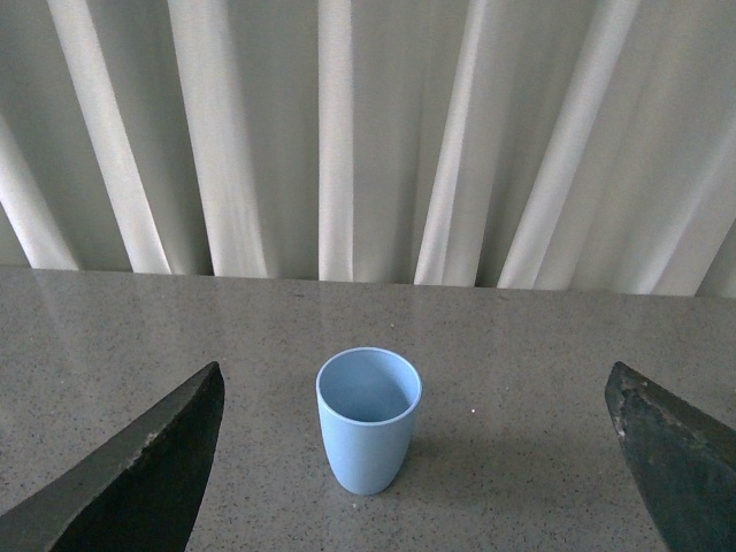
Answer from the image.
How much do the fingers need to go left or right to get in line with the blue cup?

Left: 0.7 centimeters.

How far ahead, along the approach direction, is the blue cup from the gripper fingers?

Around 21.2 centimeters.

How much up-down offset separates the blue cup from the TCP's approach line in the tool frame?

Down: 20.0 centimeters.

